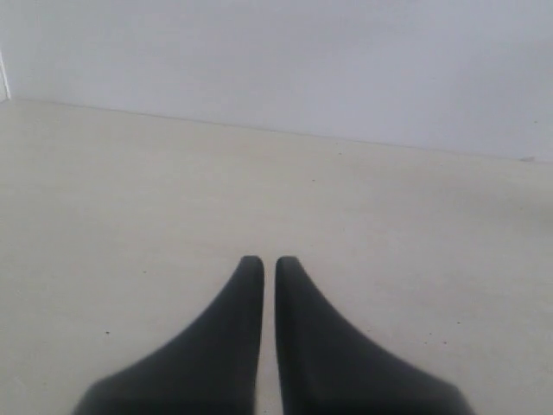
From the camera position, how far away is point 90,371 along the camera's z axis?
0.30 meters

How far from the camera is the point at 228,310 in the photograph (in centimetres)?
8.4

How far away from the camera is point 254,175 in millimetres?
561

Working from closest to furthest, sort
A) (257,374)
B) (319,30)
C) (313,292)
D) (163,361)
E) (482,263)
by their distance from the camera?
1. (163,361)
2. (313,292)
3. (257,374)
4. (482,263)
5. (319,30)

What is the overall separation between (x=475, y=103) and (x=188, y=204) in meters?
0.45

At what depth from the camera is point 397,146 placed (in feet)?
2.26

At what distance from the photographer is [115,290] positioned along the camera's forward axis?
1.195 feet

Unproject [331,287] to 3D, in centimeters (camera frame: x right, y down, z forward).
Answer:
(5.3, 9.3, 39.9)

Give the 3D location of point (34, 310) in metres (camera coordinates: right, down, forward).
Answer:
(-0.189, 0.096, 0.338)

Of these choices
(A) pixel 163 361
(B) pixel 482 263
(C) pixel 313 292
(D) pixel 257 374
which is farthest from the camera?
(B) pixel 482 263

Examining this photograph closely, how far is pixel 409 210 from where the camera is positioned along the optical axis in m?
0.53

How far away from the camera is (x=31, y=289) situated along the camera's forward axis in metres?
0.36

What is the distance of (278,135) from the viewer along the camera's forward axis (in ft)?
2.23

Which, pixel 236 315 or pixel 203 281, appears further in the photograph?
pixel 203 281

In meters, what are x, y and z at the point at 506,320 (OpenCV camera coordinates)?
(0.210, 0.120, 0.390)

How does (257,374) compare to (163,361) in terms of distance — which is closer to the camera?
(163,361)

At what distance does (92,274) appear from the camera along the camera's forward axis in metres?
0.38

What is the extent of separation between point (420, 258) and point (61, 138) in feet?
1.59

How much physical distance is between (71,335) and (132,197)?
19.0 centimetres

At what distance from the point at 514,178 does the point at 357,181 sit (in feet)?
0.83

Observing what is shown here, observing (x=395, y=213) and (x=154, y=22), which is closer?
(x=395, y=213)

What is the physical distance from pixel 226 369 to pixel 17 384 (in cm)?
29.7

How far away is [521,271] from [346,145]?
1.010 feet
